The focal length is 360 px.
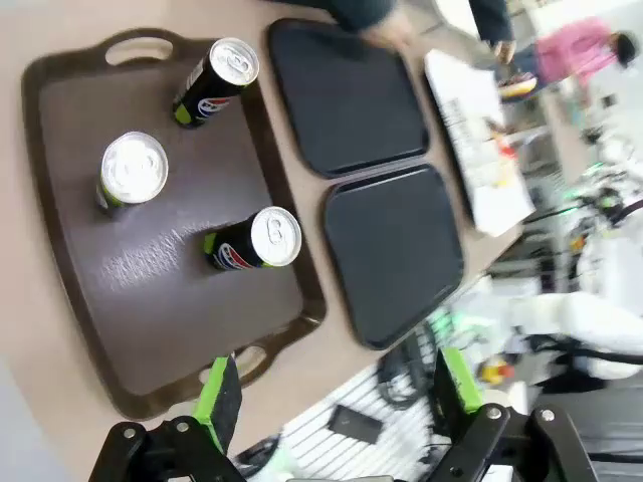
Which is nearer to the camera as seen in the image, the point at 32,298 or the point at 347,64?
the point at 32,298

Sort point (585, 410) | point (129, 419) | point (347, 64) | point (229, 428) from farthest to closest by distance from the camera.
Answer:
1. point (585, 410)
2. point (347, 64)
3. point (129, 419)
4. point (229, 428)

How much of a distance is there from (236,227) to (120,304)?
0.148 meters

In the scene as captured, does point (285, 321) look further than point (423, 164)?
No

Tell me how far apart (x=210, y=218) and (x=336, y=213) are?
0.625ft

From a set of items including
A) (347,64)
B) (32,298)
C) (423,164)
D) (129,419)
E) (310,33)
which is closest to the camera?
(32,298)

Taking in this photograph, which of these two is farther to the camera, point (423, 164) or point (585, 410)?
point (585, 410)

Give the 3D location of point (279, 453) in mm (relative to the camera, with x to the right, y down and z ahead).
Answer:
(-75, 373, 580)

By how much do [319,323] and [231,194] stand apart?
7.68 inches

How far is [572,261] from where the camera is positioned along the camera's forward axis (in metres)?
2.216

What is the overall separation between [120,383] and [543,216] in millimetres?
2539

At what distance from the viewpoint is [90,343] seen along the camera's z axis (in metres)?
0.300

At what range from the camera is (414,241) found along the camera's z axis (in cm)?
63.1

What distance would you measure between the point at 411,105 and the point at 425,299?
376mm

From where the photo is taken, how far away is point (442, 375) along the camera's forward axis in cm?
11.2

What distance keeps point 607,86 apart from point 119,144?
3668 mm

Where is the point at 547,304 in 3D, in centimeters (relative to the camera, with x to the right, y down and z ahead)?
(59.9, 15.7, 83.2)

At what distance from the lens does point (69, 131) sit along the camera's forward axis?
0.987 feet

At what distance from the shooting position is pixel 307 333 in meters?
0.448

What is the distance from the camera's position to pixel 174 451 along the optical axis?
92 millimetres

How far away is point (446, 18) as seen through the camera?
944mm

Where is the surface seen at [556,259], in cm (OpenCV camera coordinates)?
(163.0, 9.6, 217.1)

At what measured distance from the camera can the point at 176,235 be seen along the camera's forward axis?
373mm
